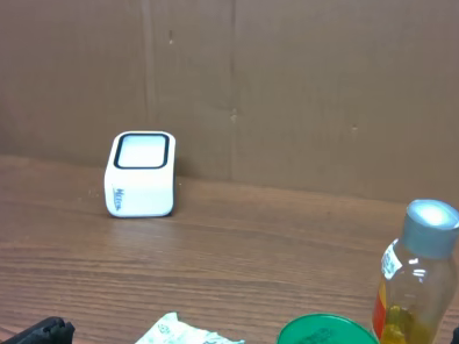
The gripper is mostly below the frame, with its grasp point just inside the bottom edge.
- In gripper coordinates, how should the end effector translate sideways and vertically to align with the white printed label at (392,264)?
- Right by 7.3 cm; down by 5.9 cm.
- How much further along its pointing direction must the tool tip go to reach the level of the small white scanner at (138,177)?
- Roughly 39.5 cm.
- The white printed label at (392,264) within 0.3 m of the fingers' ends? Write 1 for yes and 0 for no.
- 1
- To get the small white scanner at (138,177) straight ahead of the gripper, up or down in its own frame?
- Down.
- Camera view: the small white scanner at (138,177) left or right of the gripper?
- Left.
